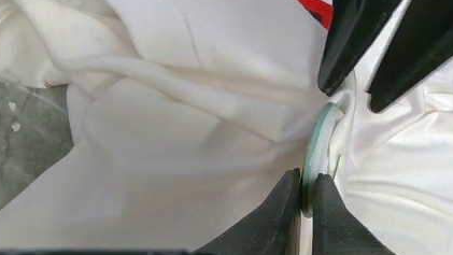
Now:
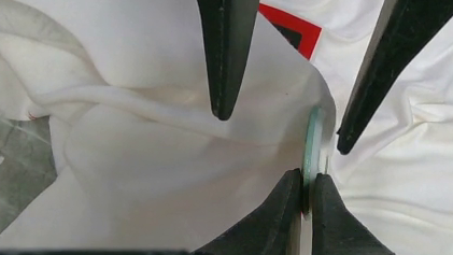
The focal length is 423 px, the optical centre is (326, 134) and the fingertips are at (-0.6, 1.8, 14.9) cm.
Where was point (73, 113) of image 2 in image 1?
[97, 84]
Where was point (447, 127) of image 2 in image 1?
out of view
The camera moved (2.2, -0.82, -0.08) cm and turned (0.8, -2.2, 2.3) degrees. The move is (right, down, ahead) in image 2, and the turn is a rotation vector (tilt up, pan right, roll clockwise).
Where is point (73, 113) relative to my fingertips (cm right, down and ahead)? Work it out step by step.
Match in image 1: (97, 84)
Lens distortion: small
Corrected for the turn = (97, 84) rotated by (-0.8, 2.2, -2.3) degrees = (116, 100)
Parallax in x = 116 − 73 = 43 px
Pixels from centre = 116 − 326 = -210 px
Depth = (focal length × move right − pixels from centre × move ahead) ÷ parallax = (423 × 2.2 − (-210) × (-0.08)) ÷ 43 = (930.6 − 16.8) ÷ 43 = 913.8 ÷ 43 = 21.3 cm
Right of the camera ≈ -12.9 cm
Down from the camera ≈ -1.0 cm
Offset = (right, down, depth) − fingertips = (-12.9, -1.0, 21.3) − (-0.6, 1.8, 14.9) = (-12.3, -2.8, 6.4) cm
Between the fingers? no
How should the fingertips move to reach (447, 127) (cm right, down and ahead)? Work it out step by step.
Match in image 1: out of view, so can't triangulate
Depth by eye ≈ 35.1 cm
Right of the camera = (x − centre x) × depth ÷ focal length = (447 − 326) × 35.1 ÷ 423 = 10.0 cm
Down from the camera = (y − centre y) × depth ÷ focal length = (127 − 134) × 35.1 ÷ 423 = -0.6 cm
Offset = (right, down, depth) − fingertips = (10.0, -0.6, 35.1) − (-0.6, 1.8, 14.9) = (10.6, -2.4, 20.2) cm
Between the fingers? no
